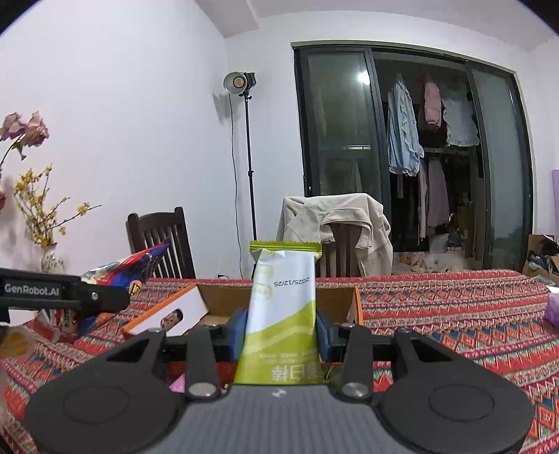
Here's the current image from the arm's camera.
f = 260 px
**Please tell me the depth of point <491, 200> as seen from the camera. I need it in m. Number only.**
1.747

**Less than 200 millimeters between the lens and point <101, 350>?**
nope

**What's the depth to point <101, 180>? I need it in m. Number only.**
0.758

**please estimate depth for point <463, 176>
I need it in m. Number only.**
3.000

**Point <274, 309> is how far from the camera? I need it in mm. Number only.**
141

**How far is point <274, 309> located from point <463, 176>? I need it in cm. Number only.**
408.0

